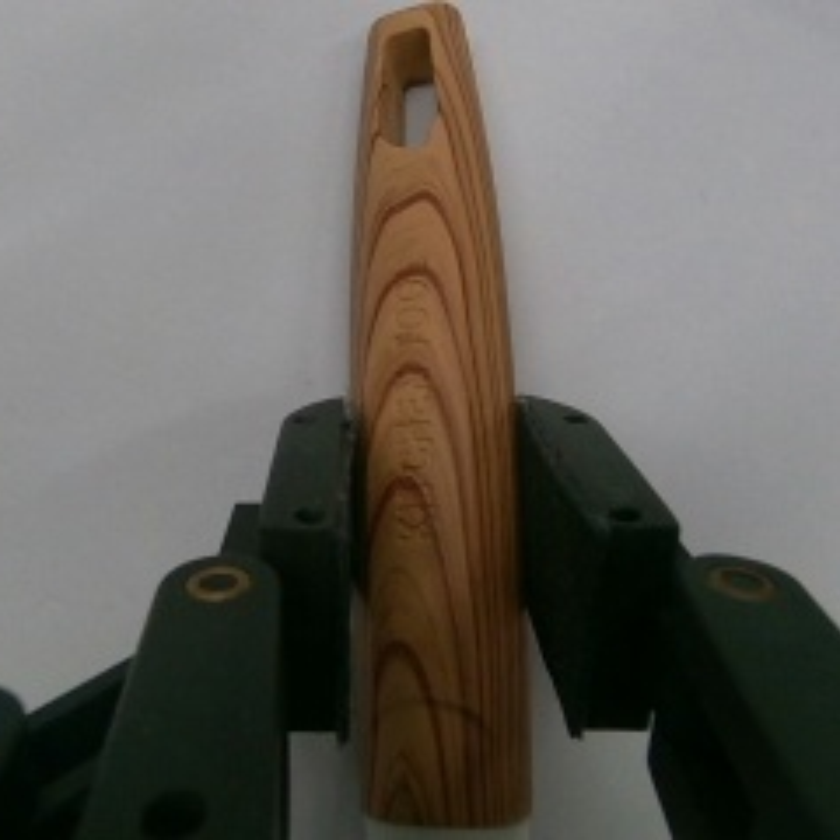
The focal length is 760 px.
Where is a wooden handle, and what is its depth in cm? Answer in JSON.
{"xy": [428, 330], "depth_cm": 9.2}
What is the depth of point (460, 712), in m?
0.081
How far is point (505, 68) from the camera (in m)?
0.130
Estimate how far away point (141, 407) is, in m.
0.118
